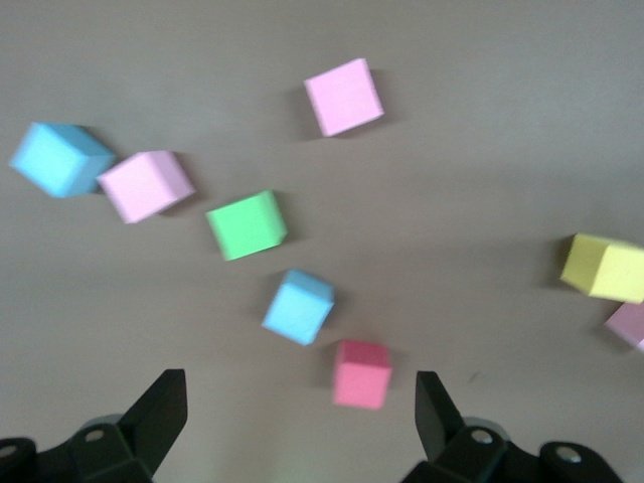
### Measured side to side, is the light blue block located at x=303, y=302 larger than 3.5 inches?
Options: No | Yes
No

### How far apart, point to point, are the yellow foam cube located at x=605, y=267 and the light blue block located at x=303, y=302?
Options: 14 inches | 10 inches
14 inches

